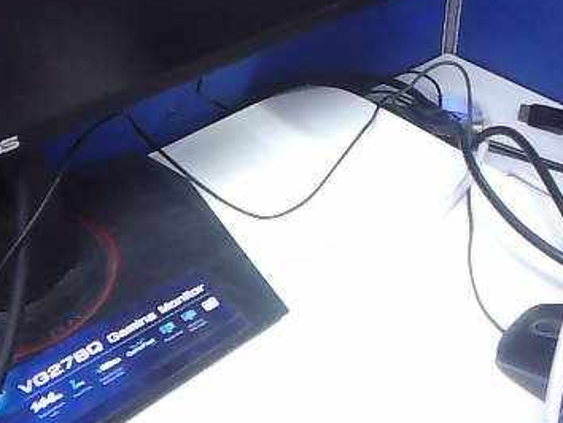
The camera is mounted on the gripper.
If I'm looking through this camera, how far away is the point at (229,129), in millimetres?
Answer:
around 591 millimeters
If I'm looking through this camera, how far away is the point at (517,333), in millimetres?
Answer:
around 400 millimeters
If I'm looking through this camera, how far away is the point at (38,21), in millimetres?
Answer:
around 340 millimeters
If I'm looking through this camera, how far away is the point at (444,220), in millimetres?
Answer:
around 494 millimeters
If I'm looking through this camera, how far away is the point at (428,175), in millimetres?
Answer:
around 531 millimeters
If I'm looking through this camera, how far away is the point at (40,231), in millimetres?
Answer:
around 428 millimeters
is the point at (58,42) closer than 800 millimeters to the camera
Write 1 for yes and 0 for no.
Answer:
1
What's the 3D distance the point at (38,21) to the point at (517,333), in millimetres?
Answer:
around 296 millimeters
